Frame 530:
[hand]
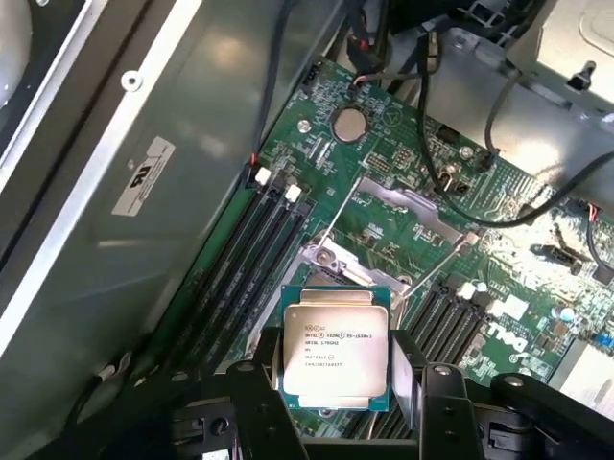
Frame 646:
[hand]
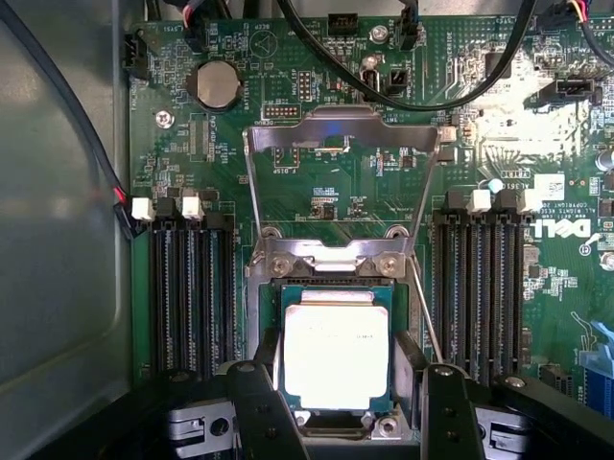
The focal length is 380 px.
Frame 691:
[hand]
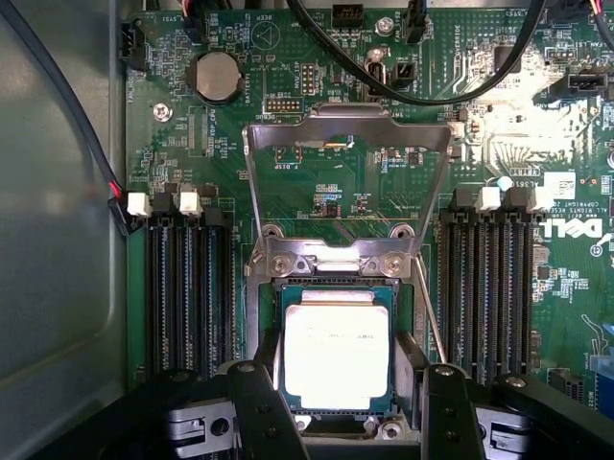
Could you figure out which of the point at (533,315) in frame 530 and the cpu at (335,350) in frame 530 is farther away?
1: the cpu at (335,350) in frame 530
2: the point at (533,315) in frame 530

2

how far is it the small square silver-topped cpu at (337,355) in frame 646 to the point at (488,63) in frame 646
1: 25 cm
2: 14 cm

2

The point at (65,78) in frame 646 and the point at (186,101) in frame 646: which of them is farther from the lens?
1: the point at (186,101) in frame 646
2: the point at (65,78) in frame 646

1

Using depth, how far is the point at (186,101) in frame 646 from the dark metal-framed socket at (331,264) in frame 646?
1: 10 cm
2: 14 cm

1

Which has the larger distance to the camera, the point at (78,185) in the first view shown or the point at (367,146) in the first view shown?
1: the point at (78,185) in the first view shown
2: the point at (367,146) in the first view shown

2

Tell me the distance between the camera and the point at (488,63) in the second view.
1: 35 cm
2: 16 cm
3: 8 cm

2

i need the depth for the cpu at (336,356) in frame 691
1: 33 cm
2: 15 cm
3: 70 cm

2

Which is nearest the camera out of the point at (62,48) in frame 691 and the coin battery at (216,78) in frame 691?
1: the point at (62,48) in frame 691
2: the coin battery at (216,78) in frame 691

1

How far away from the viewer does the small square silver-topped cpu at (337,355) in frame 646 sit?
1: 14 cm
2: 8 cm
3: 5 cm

1

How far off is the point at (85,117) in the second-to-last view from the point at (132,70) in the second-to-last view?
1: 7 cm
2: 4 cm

2

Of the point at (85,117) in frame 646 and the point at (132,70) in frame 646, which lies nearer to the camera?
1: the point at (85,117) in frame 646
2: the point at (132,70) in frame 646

1

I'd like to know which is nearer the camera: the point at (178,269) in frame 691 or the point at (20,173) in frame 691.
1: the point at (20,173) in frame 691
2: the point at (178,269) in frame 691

1

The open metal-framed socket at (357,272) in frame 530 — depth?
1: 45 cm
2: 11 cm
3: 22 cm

3

